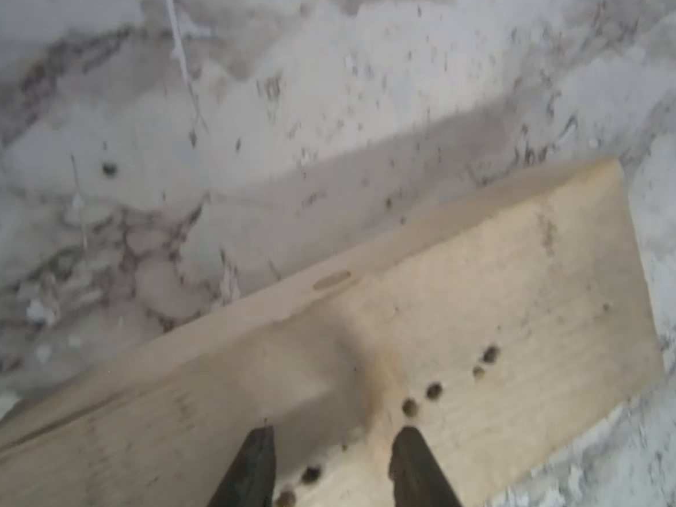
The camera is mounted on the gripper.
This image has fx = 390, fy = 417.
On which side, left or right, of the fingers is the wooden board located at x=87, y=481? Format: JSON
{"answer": "left"}

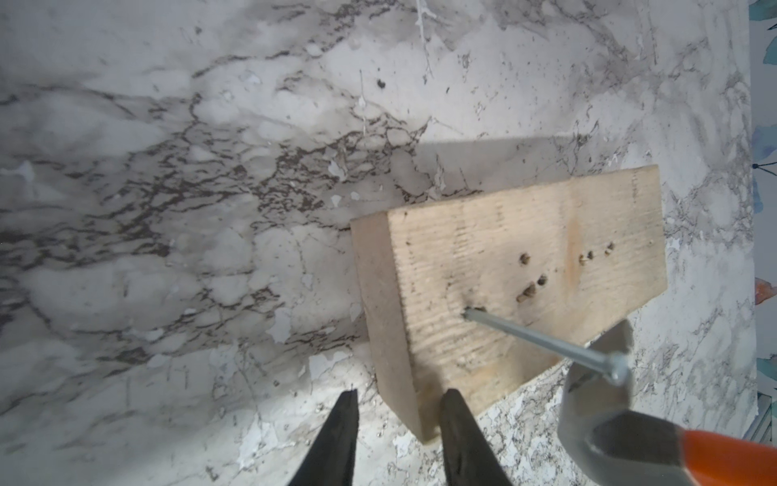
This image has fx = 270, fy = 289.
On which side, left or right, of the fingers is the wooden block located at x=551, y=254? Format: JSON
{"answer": "right"}

